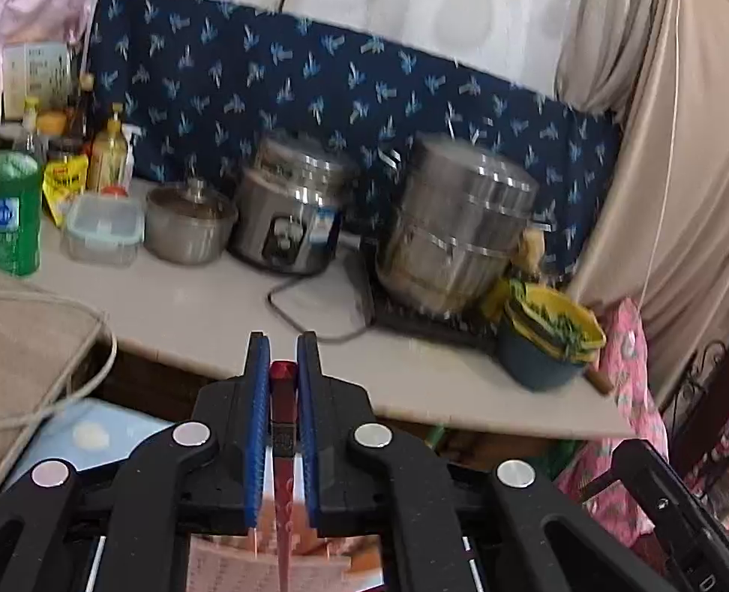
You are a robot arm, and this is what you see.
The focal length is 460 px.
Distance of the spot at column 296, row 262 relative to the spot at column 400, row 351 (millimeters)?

My estimate is 275 millimeters.

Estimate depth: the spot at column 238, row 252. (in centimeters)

Somewhere near 93.3 centimeters.

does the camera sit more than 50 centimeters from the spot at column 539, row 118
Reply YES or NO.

YES

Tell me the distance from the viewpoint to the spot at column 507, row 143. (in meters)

Close to 1.133 meters.

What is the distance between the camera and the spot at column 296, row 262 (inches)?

I'd estimate 36.5 inches.

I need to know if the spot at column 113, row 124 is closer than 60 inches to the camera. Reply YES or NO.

YES

